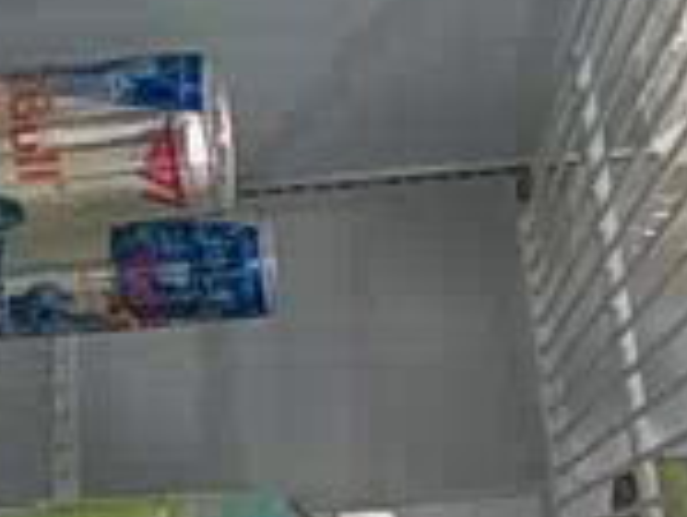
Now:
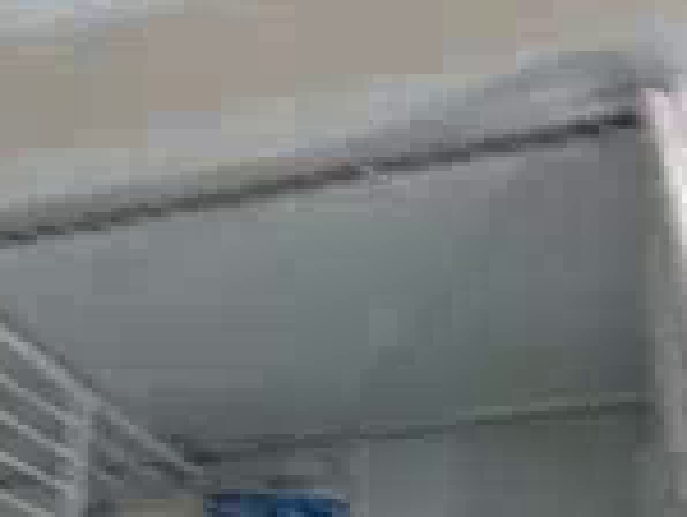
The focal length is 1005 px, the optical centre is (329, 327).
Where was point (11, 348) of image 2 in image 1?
out of view
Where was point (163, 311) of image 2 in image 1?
[81, 16]
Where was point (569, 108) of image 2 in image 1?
out of view
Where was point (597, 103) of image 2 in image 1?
out of view
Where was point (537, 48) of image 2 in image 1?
out of view
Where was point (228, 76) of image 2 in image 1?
out of view
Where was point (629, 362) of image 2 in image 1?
[526, 123]
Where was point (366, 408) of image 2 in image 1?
[262, 158]
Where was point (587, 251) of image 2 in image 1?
out of view
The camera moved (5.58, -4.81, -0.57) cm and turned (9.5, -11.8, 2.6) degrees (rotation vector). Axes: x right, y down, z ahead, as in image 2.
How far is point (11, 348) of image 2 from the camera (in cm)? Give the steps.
Same point in image 1: out of view, so can't triangulate
Estimated depth ≈ 44.8 cm
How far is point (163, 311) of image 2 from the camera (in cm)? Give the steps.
Same point in image 1: (81, 16)
Lens distortion: small
Without the rotation = (81, 16) rotated by (-9.5, 11.8, -2.6) degrees = (289, 204)
Shift in x = 289 - 163 = 126 px
Pixels from centre = 289 - 329 = -40 px
Depth = (focal length · move right - pixels from centre · move ahead) / shift = (1005 · 5.58 - (-40) · (-0.57)) / 126 = (5607.9 - 22.8) / 126 = 5585.1 / 126 = 44.3 cm
